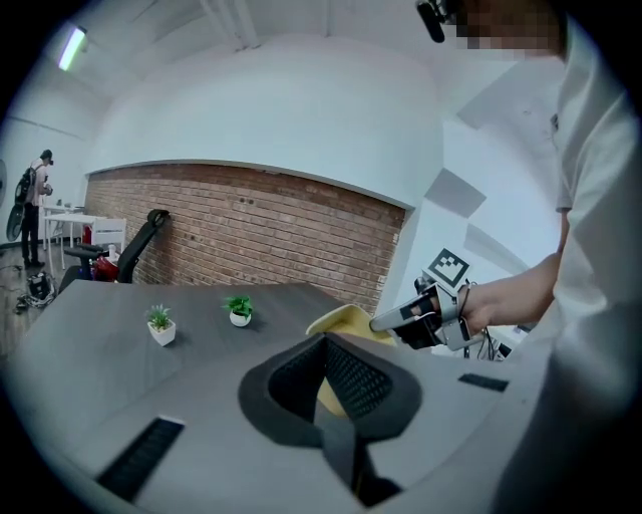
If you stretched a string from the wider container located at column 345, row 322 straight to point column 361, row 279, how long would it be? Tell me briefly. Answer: It's about 32.0 inches.
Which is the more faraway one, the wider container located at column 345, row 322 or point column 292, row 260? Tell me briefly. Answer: My answer is point column 292, row 260.
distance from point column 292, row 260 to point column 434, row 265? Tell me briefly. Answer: Best guess: 35.2 inches.
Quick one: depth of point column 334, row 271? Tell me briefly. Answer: 40.4 inches.
